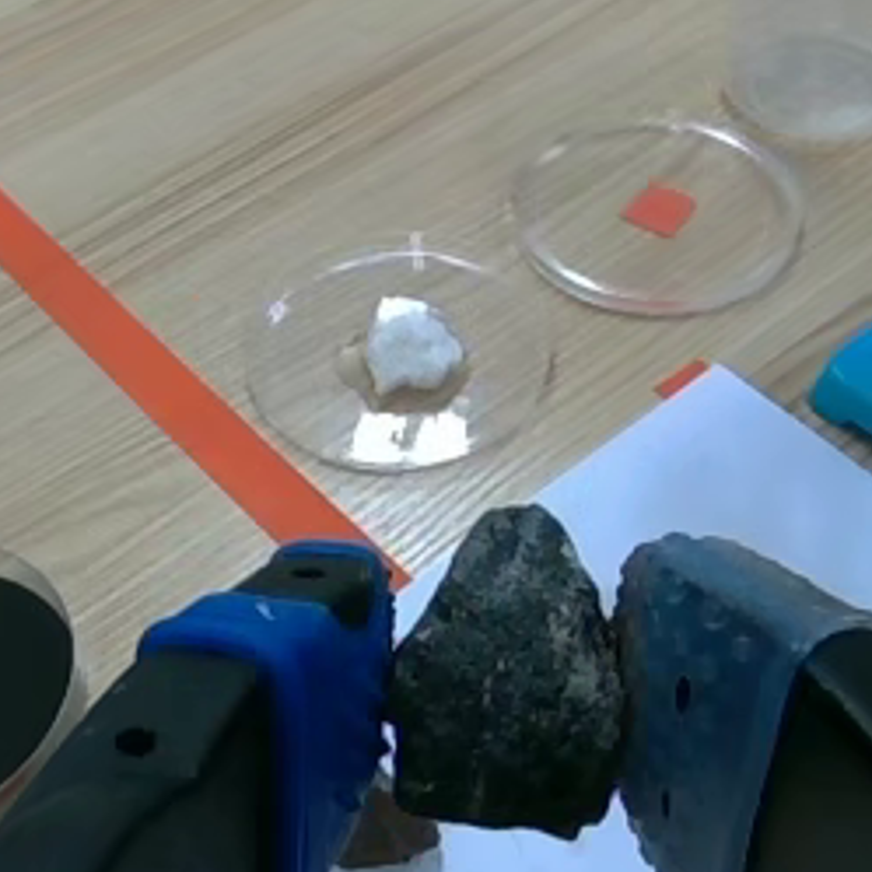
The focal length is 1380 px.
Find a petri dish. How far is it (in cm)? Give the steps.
Pixel: (660, 215)
Opposite edges: (516, 217), (800, 217)
Size in the image = 800 − 516 = 284 px
Physical size ≈ 9.0 cm
Depth = focal length × physical size ÷ size in the image = 1380 × 9.0 ÷ 284 = 43.7 cm
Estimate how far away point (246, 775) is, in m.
0.109
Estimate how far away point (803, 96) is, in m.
0.447
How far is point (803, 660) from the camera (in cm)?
10.7
